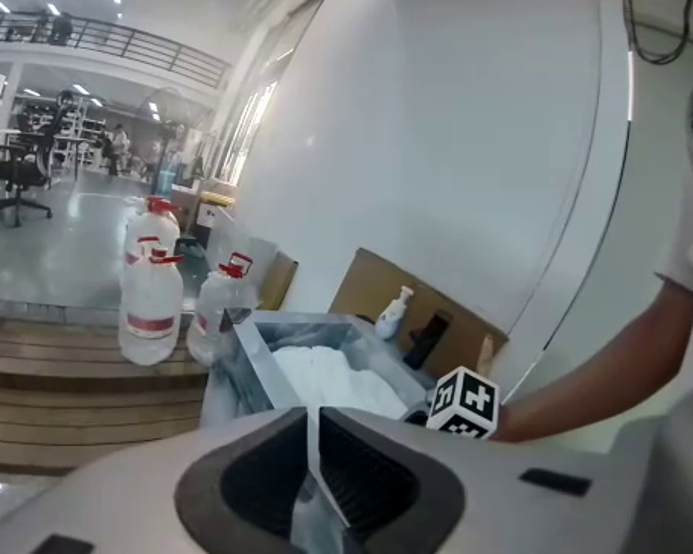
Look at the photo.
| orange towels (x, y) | Not visible. |
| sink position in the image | 253,359 |
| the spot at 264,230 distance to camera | 1.59m. |
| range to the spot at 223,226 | 1.65m. |
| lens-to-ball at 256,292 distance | Not in frame. |
